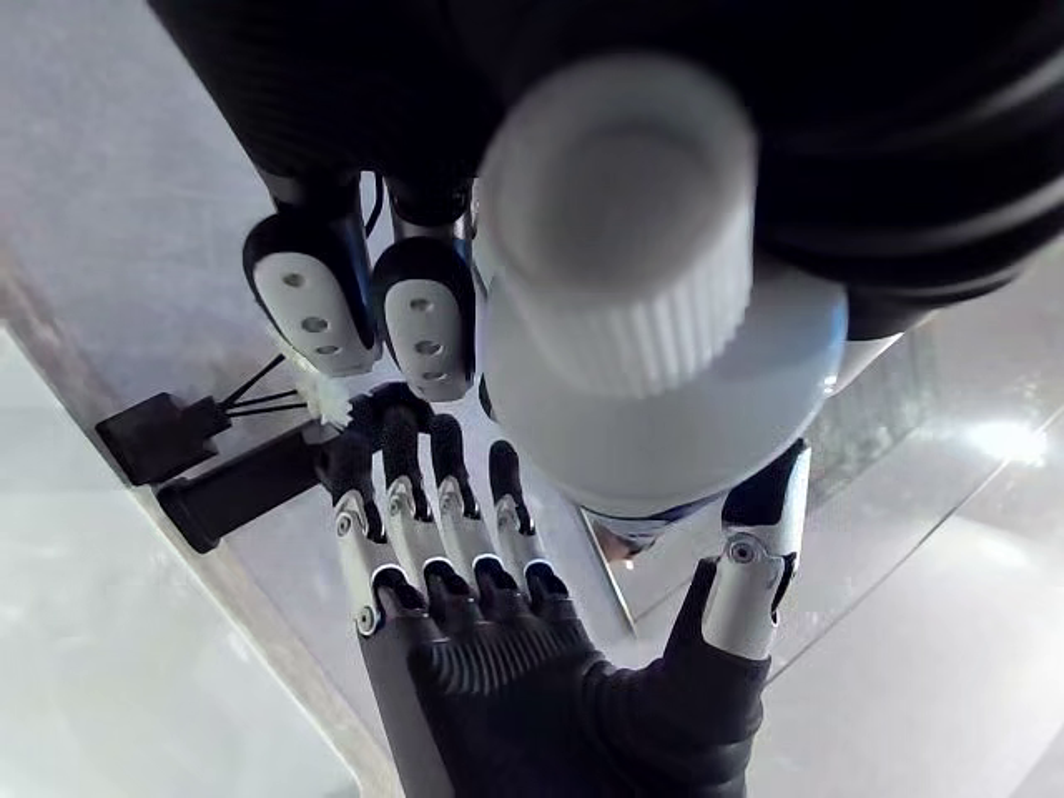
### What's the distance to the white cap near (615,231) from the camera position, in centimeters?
5.1 cm or so.

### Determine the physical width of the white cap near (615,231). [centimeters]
2.8 cm

